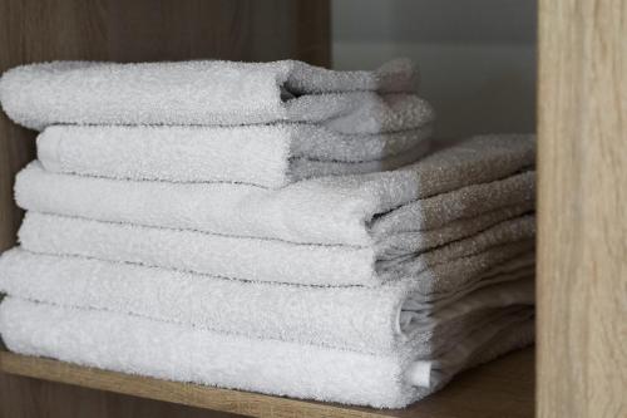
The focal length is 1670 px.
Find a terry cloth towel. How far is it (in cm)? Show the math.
Position in the image: (312, 200)
Endpoints: (19, 203), (534, 188)
Apparent span = √((534 - 19)² + (203 - 188)²) = 515 px
Actual span ≈ 40.0 cm
Depth = focal length × actual span / apparent span = 1670 × 40.0 / 515 = 129.7 cm
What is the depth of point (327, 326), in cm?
123.1
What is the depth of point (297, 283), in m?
1.262
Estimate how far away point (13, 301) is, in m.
1.428
